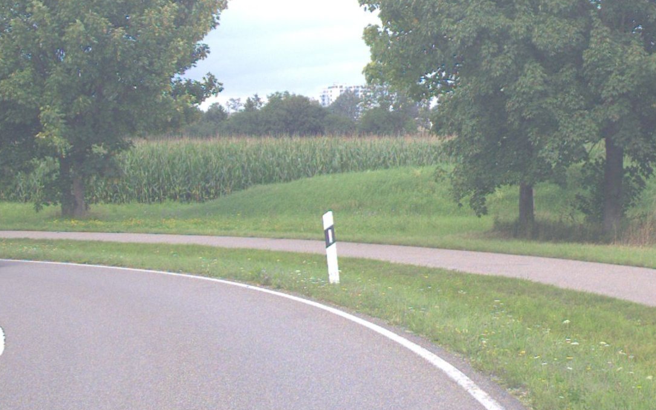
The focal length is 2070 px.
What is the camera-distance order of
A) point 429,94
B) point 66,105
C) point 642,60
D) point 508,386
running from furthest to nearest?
1. point 66,105
2. point 429,94
3. point 642,60
4. point 508,386

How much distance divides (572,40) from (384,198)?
2032 centimetres

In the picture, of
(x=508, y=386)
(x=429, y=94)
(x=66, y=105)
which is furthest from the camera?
(x=66, y=105)

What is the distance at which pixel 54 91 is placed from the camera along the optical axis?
56.0 m

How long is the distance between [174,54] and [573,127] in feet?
66.9

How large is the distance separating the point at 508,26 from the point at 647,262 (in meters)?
7.36

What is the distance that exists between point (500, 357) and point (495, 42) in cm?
2378

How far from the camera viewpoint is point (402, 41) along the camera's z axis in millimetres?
43114

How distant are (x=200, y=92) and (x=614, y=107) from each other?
20045 mm

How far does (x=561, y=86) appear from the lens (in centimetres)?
3812

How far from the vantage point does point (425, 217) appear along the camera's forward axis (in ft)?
167

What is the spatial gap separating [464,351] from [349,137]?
2390 inches

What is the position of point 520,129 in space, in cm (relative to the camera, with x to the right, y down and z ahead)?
(385, -149, 4120)

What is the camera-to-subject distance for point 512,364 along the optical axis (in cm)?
1507

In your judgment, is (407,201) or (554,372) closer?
(554,372)

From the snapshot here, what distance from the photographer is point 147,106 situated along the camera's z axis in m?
57.2

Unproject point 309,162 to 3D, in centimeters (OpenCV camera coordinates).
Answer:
(-67, -150, 7488)

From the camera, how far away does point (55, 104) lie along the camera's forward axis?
56767 mm

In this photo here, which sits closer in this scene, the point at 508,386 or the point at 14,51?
the point at 508,386

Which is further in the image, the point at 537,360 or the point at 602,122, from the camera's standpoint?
the point at 602,122

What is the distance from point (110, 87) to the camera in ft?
201

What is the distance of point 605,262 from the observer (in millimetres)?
33624

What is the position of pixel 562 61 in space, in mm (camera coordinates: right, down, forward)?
(4491, -2738, 39602)
